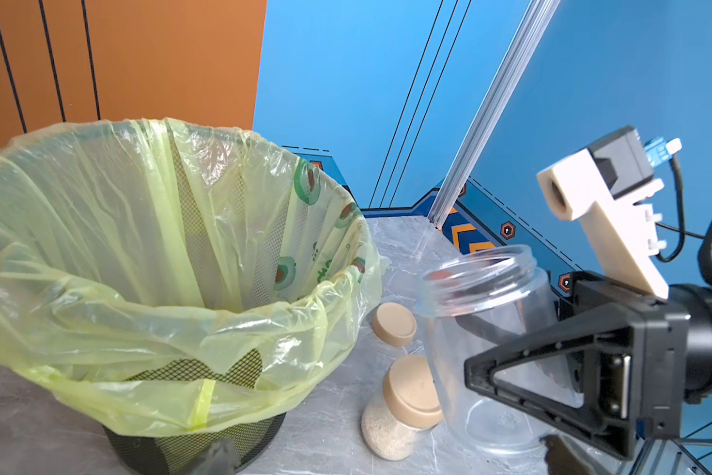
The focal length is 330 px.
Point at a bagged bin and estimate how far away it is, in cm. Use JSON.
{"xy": [162, 264], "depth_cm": 30.7}
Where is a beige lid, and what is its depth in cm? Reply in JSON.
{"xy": [411, 397], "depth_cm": 36.8}
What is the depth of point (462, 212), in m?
1.002
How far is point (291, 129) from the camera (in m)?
0.614
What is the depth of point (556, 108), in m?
0.759
